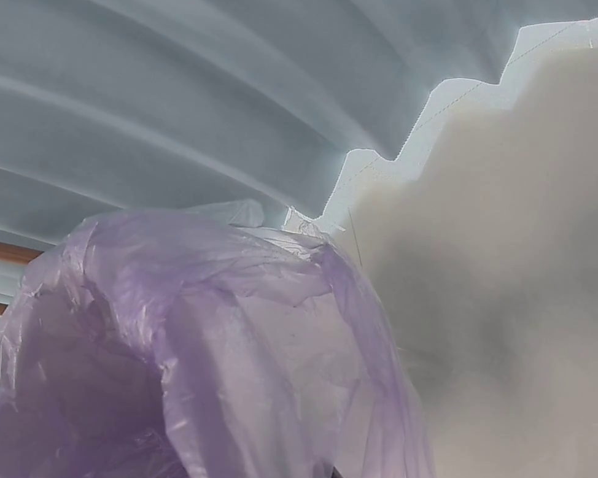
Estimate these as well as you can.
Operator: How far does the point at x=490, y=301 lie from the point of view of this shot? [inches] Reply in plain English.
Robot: Maybe 14.9 in.
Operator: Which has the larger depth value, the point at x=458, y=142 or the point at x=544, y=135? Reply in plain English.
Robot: The point at x=458, y=142 is more distant.
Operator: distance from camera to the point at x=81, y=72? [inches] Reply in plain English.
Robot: 15.1 in or so.
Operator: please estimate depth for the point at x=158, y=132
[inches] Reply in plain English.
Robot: It's about 18.4 in away.
